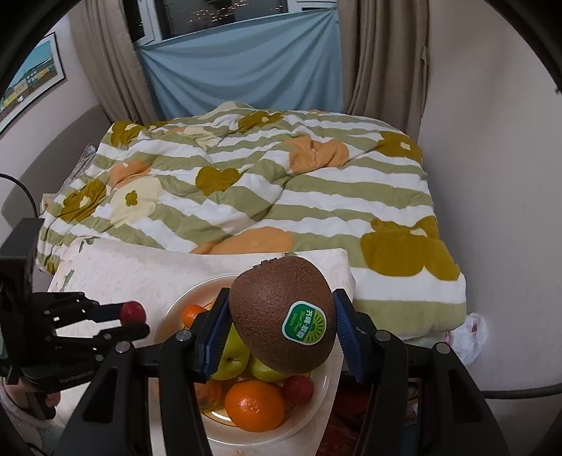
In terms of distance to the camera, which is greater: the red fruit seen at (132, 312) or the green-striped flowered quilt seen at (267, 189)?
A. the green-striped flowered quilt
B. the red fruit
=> A.
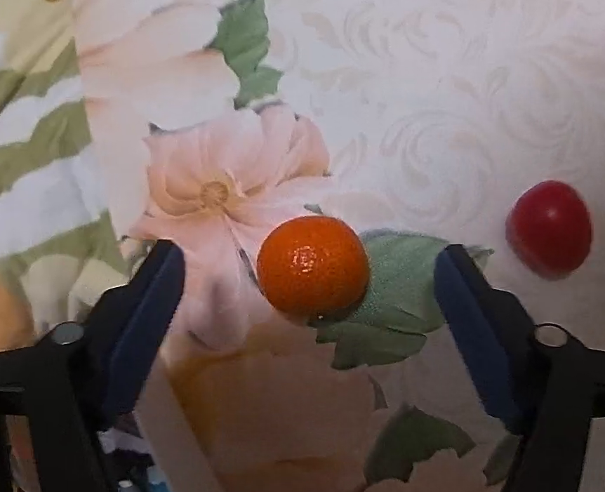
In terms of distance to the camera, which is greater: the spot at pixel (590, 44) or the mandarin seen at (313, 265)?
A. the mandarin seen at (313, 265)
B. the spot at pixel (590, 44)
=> B.
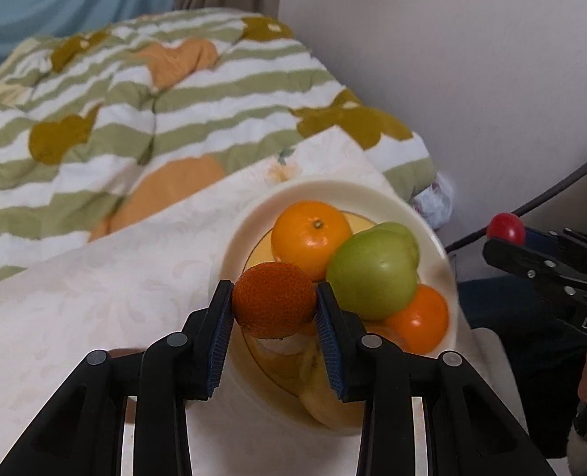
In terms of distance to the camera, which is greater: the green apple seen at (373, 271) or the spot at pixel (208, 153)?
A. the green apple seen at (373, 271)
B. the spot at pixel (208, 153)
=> B.
